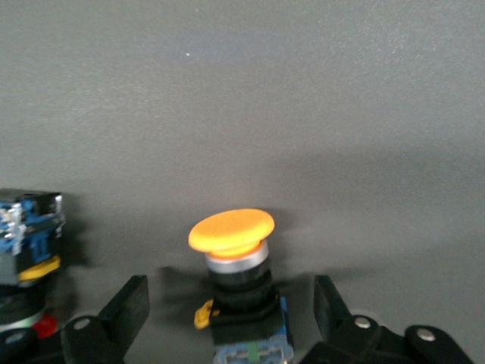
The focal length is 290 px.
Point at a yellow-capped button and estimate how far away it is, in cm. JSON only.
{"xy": [231, 234], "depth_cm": 13.0}
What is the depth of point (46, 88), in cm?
14.4
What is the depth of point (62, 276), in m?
0.160
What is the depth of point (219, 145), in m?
0.146
